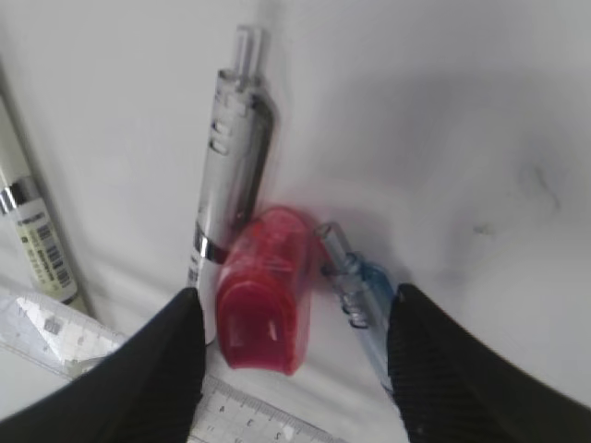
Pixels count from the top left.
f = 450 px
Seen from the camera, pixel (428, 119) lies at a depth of 4.4 in.
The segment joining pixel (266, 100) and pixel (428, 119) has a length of 1.6 in.
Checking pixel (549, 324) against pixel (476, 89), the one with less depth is pixel (476, 89).
